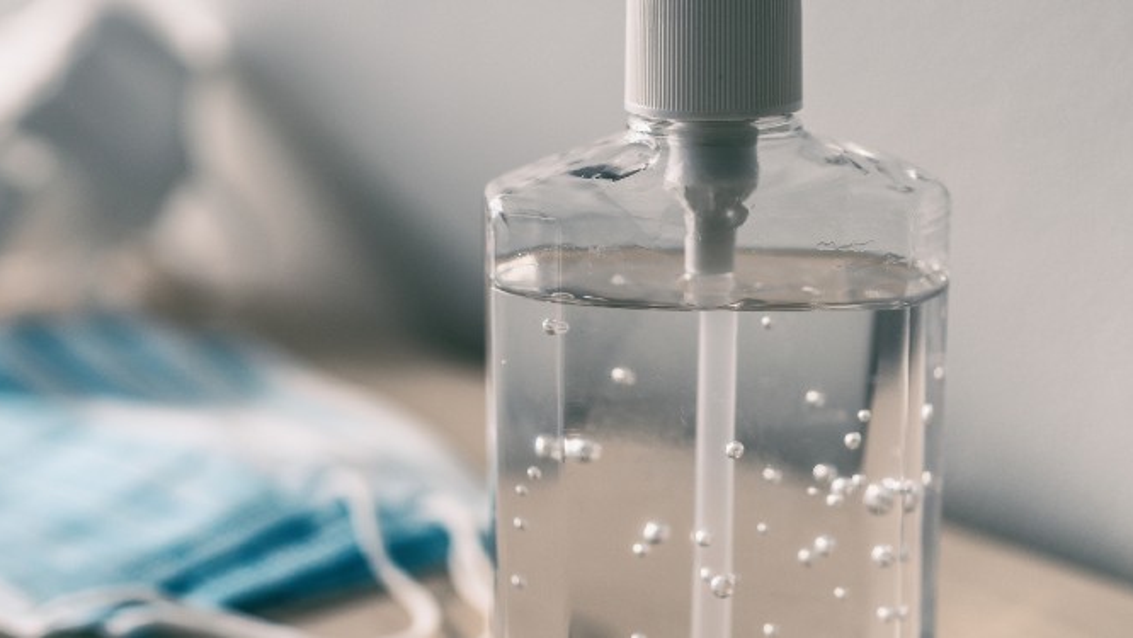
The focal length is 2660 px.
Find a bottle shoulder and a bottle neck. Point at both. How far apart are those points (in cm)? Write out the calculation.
Bottle shoulder: at (768, 237), depth ≈ 38.4 cm
Bottle neck: at (715, 128), depth ≈ 38.0 cm
Difference in the image plane ≈ 1.7 cm
Depth difference = 38.4 - 38.0 = 0.4 cm
Straight-line distance = √(difference in the image plane² + depth difference²) = √(1.7² + 0.4²) = 1.7 cm
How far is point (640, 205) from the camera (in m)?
0.388
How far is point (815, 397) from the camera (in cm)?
38.5
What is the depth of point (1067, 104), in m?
0.432
